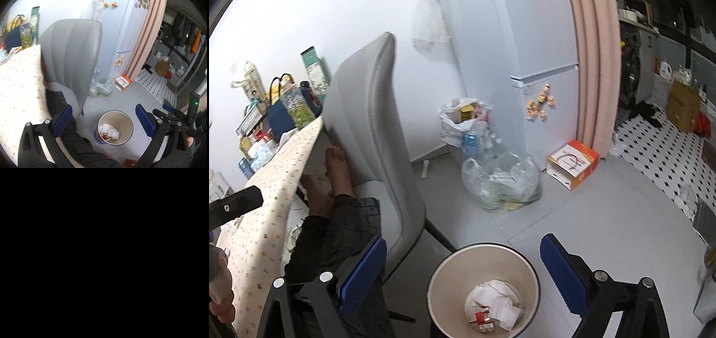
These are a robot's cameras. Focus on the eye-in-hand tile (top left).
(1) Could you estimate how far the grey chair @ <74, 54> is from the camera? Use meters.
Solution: approx. 0.396 m
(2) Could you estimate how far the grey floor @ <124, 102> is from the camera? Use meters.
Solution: approx. 1.091 m
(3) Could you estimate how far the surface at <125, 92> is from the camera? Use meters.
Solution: approx. 1.219 m
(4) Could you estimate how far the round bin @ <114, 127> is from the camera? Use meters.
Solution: approx. 0.622 m
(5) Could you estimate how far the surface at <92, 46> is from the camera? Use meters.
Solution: approx. 0.308 m
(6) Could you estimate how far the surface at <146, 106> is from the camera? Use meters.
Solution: approx. 1.101 m
